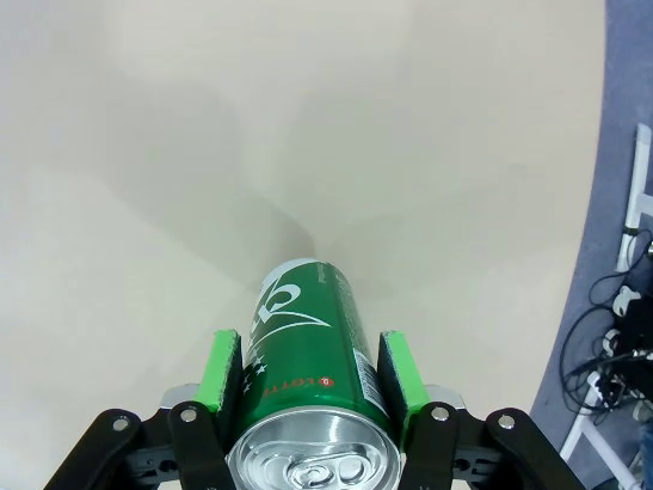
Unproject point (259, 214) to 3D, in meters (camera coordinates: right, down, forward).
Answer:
(-0.040, -0.018, 0.255)

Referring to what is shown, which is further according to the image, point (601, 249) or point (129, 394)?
point (601, 249)

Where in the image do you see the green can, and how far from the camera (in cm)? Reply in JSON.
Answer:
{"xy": [306, 349], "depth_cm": 12.7}

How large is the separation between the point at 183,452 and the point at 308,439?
0.034 meters

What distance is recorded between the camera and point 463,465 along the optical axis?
0.317 ft

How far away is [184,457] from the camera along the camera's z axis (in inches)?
3.21

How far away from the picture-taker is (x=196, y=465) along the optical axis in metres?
0.080

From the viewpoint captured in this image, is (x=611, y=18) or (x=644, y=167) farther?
(x=644, y=167)

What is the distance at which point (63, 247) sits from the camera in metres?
0.252

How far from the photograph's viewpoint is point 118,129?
234mm

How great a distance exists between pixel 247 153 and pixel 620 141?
4.537ft

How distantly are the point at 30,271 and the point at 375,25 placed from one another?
0.282 metres

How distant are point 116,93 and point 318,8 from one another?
130 millimetres

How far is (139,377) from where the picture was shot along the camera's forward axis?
0.283 m

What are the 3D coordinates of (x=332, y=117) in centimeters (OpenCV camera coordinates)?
(0.4, -7.3, 24.1)

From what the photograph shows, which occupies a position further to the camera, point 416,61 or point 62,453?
point 62,453

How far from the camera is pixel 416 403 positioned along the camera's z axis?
0.346 ft

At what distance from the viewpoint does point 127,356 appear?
0.278 metres
